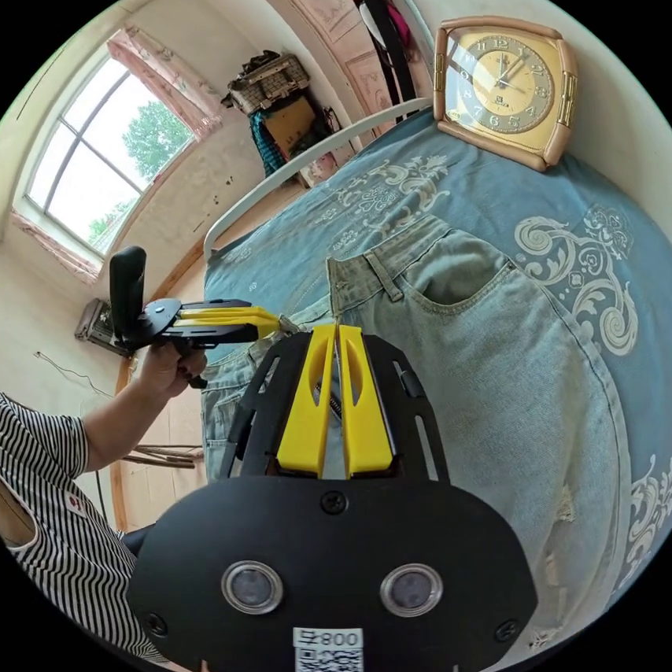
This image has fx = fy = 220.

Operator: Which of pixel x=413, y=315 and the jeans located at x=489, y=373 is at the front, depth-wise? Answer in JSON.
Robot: {"result": "jeans located at x=489, y=373"}
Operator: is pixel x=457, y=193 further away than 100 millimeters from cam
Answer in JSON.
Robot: {"result": true}
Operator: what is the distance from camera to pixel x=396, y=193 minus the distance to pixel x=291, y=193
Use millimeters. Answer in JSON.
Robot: {"result_mm": -1556}
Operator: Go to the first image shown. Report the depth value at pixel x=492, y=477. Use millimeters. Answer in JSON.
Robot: {"result_mm": 150}
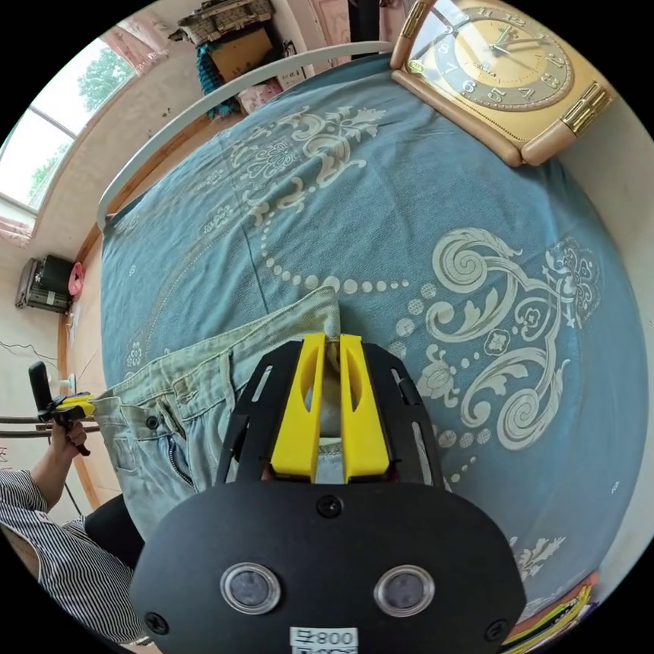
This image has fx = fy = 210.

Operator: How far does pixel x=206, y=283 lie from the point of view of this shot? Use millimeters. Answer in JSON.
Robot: {"result_mm": 244}
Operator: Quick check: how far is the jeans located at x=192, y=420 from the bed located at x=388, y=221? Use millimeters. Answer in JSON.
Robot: {"result_mm": 312}
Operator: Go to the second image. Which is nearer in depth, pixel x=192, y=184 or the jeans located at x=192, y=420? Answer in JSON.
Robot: {"result": "jeans located at x=192, y=420"}
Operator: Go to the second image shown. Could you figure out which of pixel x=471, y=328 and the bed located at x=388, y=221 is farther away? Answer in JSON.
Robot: {"result": "bed located at x=388, y=221"}
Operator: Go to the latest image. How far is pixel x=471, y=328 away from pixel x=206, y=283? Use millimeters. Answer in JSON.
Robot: {"result_mm": 302}
